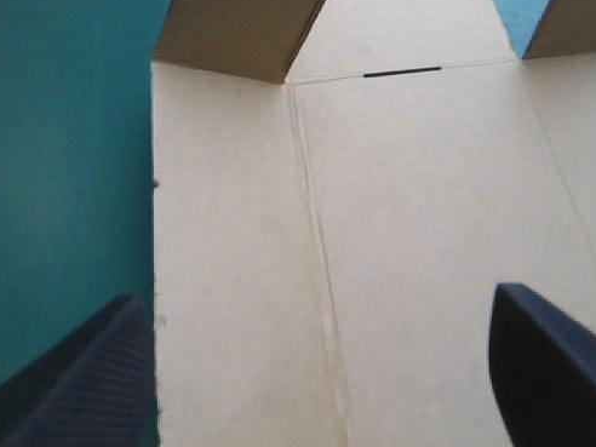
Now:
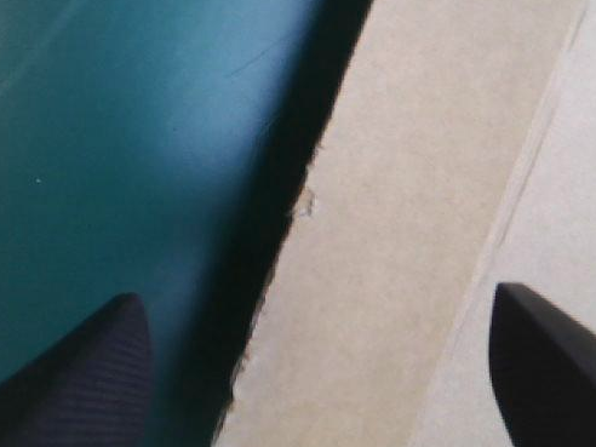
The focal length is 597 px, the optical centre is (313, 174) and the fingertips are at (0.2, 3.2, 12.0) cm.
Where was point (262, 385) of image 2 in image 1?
[179, 424]
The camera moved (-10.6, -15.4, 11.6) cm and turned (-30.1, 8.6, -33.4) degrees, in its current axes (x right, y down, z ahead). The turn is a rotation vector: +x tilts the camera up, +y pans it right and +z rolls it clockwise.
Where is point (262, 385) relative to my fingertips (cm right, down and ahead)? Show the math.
Match in image 1: (179, 424)
Lens distortion: small
With the camera's turn undone = (179, 424) rotated by (30.1, -8.6, 33.4) degrees = (62, -25)
Shift in y = -25 − 385 = -410 px
Pixels from centre = -25 − 174 = -199 px
Depth = (focal length × move down − pixels from centre × move ahead) / shift = (597 × (-15.4) − (-199) × 11.6) / (-410) = (-9193.8 − (-2308.4)) / (-410) = -6885.4 / (-410) = 16.8 cm
Right of the camera = (x − centre x) × depth / focal length = (262 − 313) × 16.8 / 597 = -1.4 cm
Down from the camera = (y − centre y) × depth / focal length = (385 − 174) × 16.8 / 597 = 5.9 cm
From the fingertips = (right, down, depth) − fingertips = (-1.4, 5.9, 16.8) − (0.2, 3.2, 12.0) = (-1.6, 2.7, 4.8) cm
Would closing now pinch that exact spot? no
